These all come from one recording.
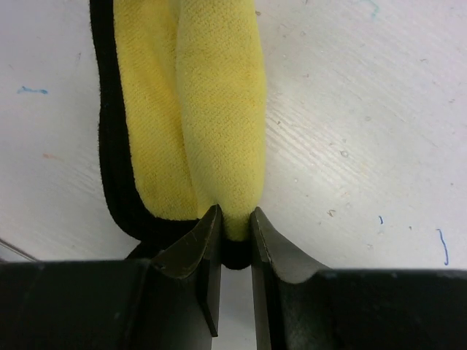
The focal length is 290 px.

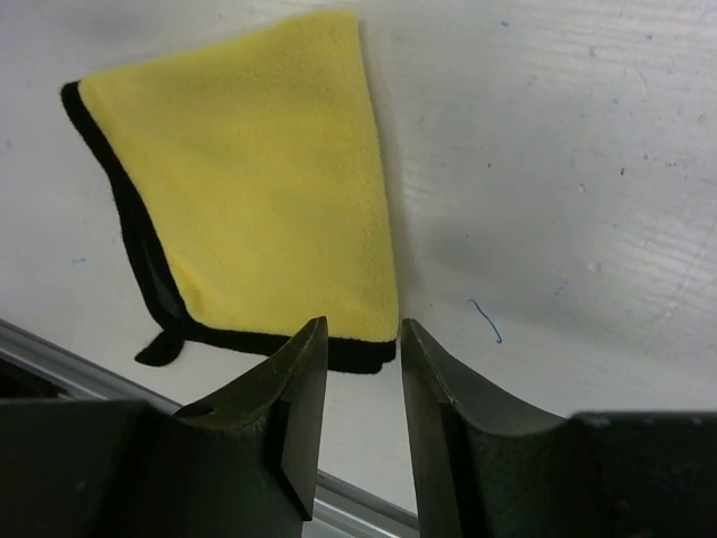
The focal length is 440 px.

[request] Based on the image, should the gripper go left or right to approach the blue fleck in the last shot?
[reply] right
